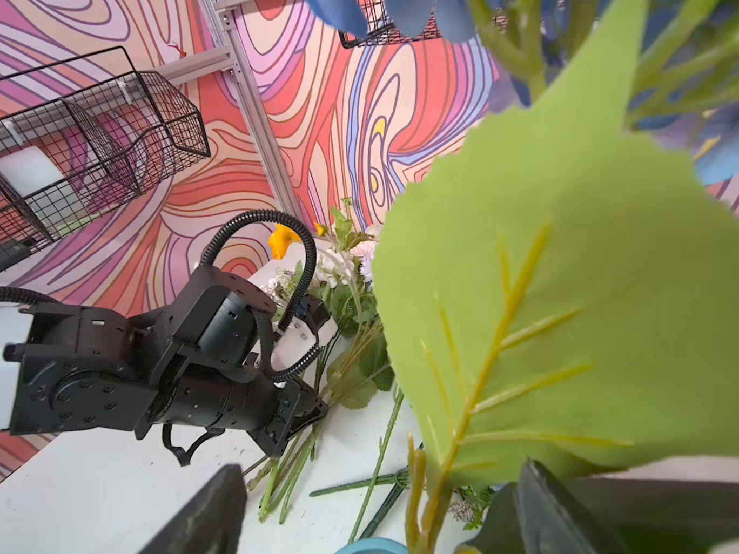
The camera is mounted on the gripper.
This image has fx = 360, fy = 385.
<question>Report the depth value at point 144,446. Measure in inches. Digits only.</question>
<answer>21</answer>
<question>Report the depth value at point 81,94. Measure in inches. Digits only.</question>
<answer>22</answer>
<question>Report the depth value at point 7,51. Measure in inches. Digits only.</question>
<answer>20</answer>
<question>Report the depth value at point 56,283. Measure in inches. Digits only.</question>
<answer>24</answer>
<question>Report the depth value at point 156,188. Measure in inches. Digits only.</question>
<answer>27</answer>
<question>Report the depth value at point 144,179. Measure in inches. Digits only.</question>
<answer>25</answer>
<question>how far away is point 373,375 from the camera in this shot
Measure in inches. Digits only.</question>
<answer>19</answer>
